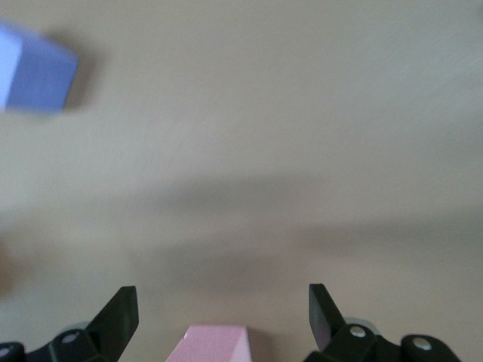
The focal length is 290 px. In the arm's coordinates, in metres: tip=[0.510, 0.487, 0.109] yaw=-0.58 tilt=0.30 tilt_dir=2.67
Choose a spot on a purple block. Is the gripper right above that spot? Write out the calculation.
Purple block: at (38, 68)
Spot straight below the gripper: (265, 230)
Gap right in the image ≈ -0.190 m
Gap up in the image ≈ 0.147 m
Image right, in the arm's axes = (cos(yaw), sin(yaw)) = (cos(-0.58), sin(-0.58)) = (0.836, -0.548)
Image up, in the arm's axes = (-sin(yaw), cos(yaw)) = (0.548, 0.836)
Move = gap right * image right + gap up * image up = -0.190 * (0.836, -0.548) + 0.147 * (0.548, 0.836) = (-0.078, 0.227) m
New position = tip + move = (0.510, 0.487) + (-0.078, 0.227) = (0.432, 0.714) m
Length of the move = sqrt((-0.078)^2 + 0.227^2) = 0.240 m
Lined up (within 0.02 m)? 0.240 >= 0.02, so no
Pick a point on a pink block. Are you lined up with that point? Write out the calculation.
Pink block: at (205, 343)
Spot straight below the gripper: (265, 230)
Gap right in the image ≈ -0.051 m
Gap up in the image ≈ -0.106 m
Image right, in the arm's axes = (cos(yaw), sin(yaw)) = (cos(-0.58), sin(-0.58)) = (0.836, -0.548)
Image up, in the arm's axes = (-sin(yaw), cos(yaw)) = (0.548, 0.836)
Move = gap right * image right + gap up * image up = -0.051 * (0.836, -0.548) + (-0.106) * (0.548, 0.836) = (-0.101, -0.061) m
New position = tip + move = (0.510, 0.487) + (-0.101, -0.061) = (0.409, 0.426) m
Length of the move = sqrt((-0.101)^2 + (-0.061)^2) = 0.118 m
Lined up (within 0.02 m)? 0.118 >= 0.02, so no
